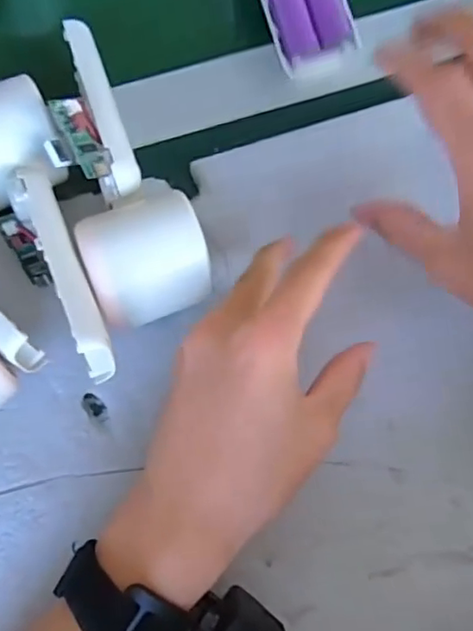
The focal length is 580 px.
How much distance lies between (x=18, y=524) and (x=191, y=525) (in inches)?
4.23

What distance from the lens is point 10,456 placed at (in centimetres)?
27.5

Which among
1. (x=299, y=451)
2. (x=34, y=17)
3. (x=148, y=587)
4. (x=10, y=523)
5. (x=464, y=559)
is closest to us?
(x=148, y=587)

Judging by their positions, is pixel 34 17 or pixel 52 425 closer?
pixel 52 425

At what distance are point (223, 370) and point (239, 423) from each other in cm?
2.1

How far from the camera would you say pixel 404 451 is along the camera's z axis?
0.30m

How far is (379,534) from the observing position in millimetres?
288

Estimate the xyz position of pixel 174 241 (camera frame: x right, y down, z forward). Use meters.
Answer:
(-0.029, -0.032, 0.264)

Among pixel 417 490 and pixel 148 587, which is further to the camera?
pixel 417 490

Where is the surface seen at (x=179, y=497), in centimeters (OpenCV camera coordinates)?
(-2.2, 7.0, 21.2)

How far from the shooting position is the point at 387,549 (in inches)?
11.29

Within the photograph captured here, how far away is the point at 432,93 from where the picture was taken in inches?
10.37

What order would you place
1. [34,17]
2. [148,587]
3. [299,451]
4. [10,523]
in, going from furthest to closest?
[34,17] → [10,523] → [299,451] → [148,587]

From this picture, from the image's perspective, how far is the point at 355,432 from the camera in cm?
30.2

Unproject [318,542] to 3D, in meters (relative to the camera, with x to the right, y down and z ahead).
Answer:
(0.040, 0.114, 0.284)

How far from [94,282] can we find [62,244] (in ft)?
0.08

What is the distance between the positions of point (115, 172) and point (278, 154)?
102 mm

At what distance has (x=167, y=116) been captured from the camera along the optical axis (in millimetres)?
356

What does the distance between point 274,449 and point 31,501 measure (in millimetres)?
132

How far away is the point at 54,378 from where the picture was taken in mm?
288

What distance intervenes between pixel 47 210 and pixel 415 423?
8.27 inches

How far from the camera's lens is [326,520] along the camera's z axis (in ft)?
0.95

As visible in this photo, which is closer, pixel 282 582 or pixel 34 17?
pixel 282 582
